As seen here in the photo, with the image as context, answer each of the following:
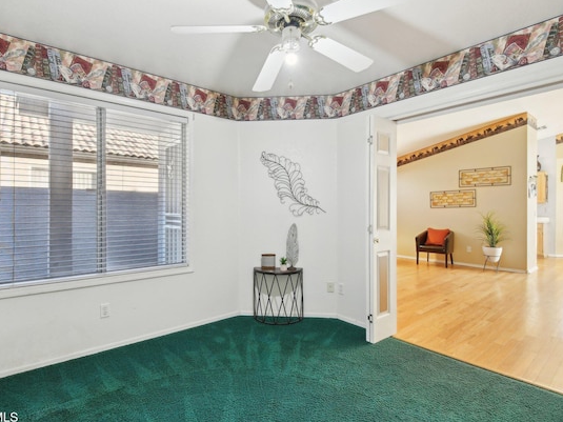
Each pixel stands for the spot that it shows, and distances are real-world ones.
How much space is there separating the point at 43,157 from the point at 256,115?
6.81 ft

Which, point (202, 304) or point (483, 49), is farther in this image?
point (202, 304)

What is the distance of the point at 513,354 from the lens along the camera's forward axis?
9.21 ft

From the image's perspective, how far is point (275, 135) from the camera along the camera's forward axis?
370 centimetres

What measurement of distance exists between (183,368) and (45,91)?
7.96 ft

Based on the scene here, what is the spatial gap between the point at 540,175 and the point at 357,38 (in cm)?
855

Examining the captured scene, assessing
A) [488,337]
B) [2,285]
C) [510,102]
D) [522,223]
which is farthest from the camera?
[522,223]

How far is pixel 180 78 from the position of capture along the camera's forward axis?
317 cm

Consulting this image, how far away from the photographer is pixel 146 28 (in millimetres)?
2317

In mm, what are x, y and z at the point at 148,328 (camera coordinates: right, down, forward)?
(-1262, 1120, 3058)

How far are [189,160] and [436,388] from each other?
2.89 meters

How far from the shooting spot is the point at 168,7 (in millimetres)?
2069

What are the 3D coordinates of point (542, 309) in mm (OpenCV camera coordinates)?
(3225, 1224, 4024)

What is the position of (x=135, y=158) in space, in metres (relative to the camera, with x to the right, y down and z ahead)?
(-1.39, -0.50, 3.07)

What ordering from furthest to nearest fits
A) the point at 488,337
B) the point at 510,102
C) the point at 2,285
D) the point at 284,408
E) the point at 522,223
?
the point at 522,223
the point at 510,102
the point at 488,337
the point at 2,285
the point at 284,408

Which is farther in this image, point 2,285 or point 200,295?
point 200,295

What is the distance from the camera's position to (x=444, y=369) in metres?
2.51

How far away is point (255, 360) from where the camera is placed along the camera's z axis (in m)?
2.62

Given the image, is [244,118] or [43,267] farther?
[244,118]

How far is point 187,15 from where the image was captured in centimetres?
214

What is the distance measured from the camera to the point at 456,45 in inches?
100

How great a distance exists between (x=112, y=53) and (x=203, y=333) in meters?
2.63

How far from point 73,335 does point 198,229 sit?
1.40 meters
